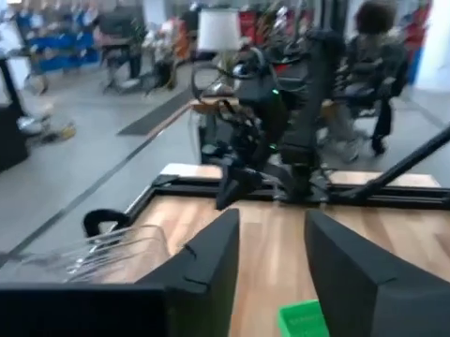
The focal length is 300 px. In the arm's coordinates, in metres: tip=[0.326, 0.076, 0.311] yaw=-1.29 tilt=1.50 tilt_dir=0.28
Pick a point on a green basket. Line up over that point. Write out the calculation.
Green basket: at (306, 319)
Where the gripper would land: below the picture
Gap right in the picture ~ 0.056 m
Gap up in the picture ~ 0.182 m
Picture right, in the arm's axes = (cos(yaw), sin(yaw)) = (cos(-1.29), sin(-1.29)) = (0.277, -0.961)
Picture up, in the arm's axes = (-sin(yaw), cos(yaw)) = (0.961, 0.277)
Move = gap right * picture right + gap up * picture up = 0.056 * (0.277, -0.961) + 0.182 * (0.961, 0.277) = (0.190, -0.003) m
Target = tip + move = (0.326, 0.076) + (0.190, -0.003) = (0.516, 0.073) m
Distance to move = sqrt(0.190**2 + (-0.003)**2) = 0.190 m
Lined up before the move (within 0.02 m)? 0.190 >= 0.02, so no
